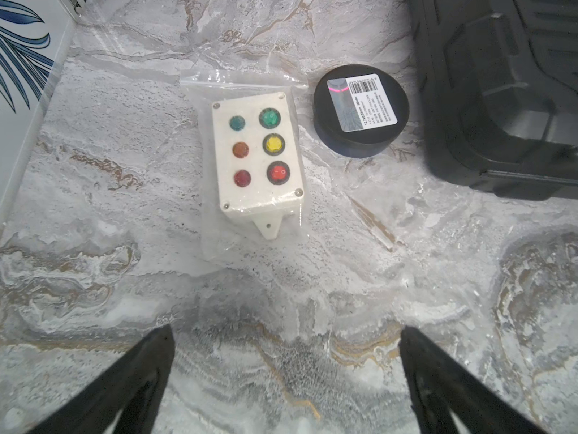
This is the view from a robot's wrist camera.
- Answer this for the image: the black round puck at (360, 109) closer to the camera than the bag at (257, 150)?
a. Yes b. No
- b
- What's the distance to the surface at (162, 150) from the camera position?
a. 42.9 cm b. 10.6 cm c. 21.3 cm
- c
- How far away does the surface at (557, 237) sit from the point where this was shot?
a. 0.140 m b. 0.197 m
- b
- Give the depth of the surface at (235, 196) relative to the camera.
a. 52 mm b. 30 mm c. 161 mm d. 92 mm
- c
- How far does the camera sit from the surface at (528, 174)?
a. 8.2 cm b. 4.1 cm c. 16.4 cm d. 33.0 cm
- c
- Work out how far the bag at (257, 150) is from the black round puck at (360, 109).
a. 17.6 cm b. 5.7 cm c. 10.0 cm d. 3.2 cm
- c
